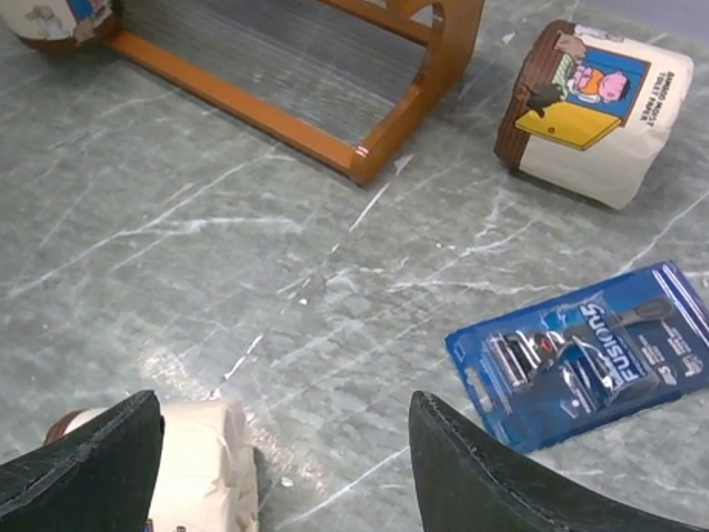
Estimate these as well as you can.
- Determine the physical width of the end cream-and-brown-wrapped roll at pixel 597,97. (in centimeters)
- 11.4 centimeters
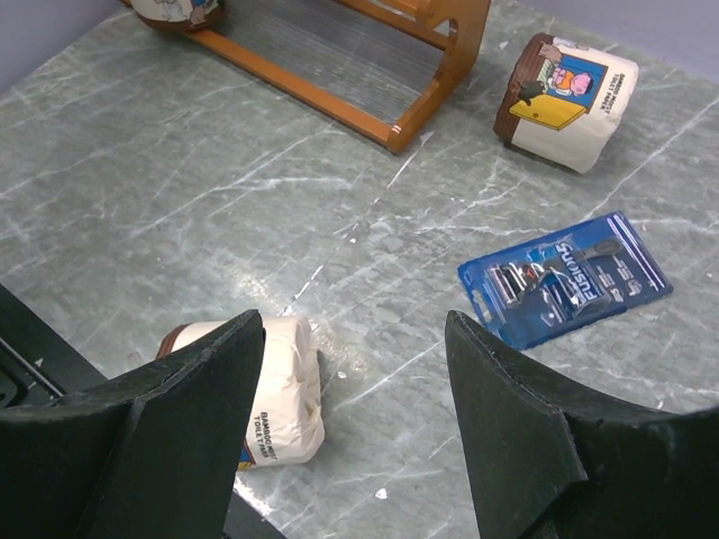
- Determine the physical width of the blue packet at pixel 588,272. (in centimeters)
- 10.1 centimeters
